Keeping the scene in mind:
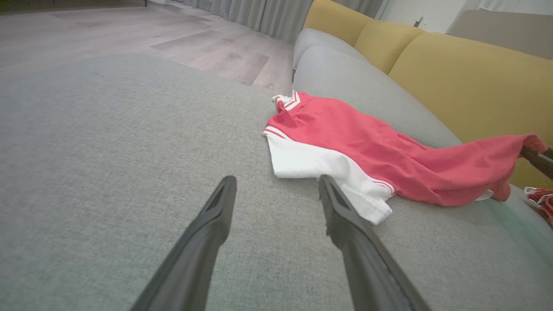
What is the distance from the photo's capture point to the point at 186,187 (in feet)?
0.552

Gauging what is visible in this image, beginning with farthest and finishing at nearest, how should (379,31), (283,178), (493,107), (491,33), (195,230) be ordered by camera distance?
(379,31)
(491,33)
(493,107)
(283,178)
(195,230)

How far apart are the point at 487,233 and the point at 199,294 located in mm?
333

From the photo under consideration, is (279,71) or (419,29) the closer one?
(419,29)

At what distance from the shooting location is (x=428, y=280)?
0.171 m

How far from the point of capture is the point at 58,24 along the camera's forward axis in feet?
3.969

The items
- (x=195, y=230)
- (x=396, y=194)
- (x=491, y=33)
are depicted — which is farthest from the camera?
(x=491, y=33)

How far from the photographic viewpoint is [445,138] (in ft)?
2.117

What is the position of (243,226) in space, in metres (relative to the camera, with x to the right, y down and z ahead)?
(-0.025, 0.046, 0.159)

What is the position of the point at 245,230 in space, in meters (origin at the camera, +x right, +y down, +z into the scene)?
(-0.024, 0.049, 0.157)

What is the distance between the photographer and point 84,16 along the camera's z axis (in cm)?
145.0

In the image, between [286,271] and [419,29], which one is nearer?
[286,271]

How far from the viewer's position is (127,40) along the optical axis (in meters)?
1.345

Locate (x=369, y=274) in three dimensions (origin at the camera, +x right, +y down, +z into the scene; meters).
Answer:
(0.027, 0.032, 0.060)

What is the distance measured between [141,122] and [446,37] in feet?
4.937

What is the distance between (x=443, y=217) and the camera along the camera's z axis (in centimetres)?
23.6

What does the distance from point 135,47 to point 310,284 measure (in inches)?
66.52

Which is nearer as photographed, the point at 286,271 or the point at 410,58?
the point at 286,271

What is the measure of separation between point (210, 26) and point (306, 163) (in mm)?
2844

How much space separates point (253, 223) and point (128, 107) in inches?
7.42

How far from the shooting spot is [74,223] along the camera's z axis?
127 millimetres

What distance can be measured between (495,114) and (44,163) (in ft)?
3.437

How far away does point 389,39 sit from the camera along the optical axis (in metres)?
1.573
